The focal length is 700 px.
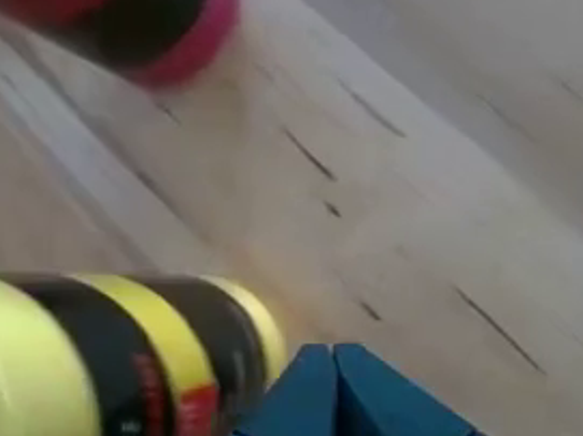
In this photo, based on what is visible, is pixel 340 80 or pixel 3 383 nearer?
pixel 3 383

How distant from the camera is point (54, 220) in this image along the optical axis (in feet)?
0.471

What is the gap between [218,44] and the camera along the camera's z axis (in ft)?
0.439

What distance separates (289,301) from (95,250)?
4.2 centimetres

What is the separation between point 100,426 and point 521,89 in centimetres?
8.8

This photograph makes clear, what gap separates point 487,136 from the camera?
12.0cm

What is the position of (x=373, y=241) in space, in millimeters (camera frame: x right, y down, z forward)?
(14, 4, 124)

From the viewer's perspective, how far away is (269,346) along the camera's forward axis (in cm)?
12.0

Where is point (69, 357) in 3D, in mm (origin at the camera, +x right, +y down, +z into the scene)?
(-22, 14, 69)

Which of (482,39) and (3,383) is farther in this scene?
(482,39)

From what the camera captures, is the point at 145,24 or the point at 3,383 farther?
the point at 145,24

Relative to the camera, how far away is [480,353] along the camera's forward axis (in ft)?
0.385

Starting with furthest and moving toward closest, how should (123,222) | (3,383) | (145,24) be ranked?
(123,222) > (145,24) > (3,383)

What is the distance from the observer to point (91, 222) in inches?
5.55

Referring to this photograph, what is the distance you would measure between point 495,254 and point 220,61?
63mm

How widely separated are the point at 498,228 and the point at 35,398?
8.2 cm

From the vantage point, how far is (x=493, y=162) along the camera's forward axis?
119 millimetres

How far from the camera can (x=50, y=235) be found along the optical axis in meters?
0.144

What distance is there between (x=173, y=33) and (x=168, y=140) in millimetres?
24

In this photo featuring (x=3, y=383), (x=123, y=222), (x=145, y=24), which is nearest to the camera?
(x=3, y=383)

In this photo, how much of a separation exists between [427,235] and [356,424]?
47mm

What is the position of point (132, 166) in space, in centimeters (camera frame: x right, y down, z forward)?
(-3.2, -1.0, 13.9)

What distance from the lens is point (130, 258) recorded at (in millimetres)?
138
